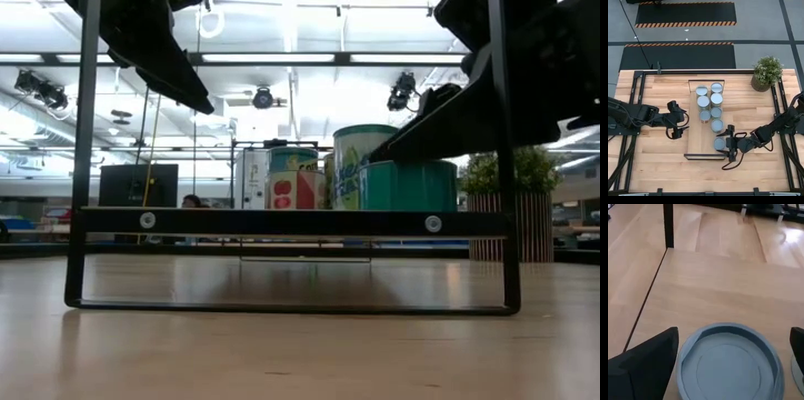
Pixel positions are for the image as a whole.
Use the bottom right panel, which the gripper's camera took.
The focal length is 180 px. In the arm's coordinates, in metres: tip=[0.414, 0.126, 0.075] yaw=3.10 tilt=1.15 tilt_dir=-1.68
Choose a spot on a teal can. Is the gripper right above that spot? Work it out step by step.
Teal can: pixel (727, 356)
Spot straight below the gripper: (733, 344)
Error right in the picture ≈ -0.005 m
Error up in the picture ≈ -0.009 m
Picture right, in the arm's axes = (cos(yaw), sin(yaw)) = (cos(3.10), sin(3.10)) = (-0.999, 0.042)
Picture up, in the arm's axes = (-sin(yaw), cos(yaw)) = (-0.042, -0.999)
Move = error right × picture right + error up × picture up = -0.005 × (-0.999, 0.042) + (-0.009) × (-0.042, -0.999) = (0.005, 0.009) m
Goal = tip + move = (0.414, 0.126) + (0.005, 0.009) = (0.419, 0.135) m
Length of the move = √(0.005² + 0.009²) = 0.010 m
Lined up (within 0.02 m)? 0.010 < 0.02, so yes
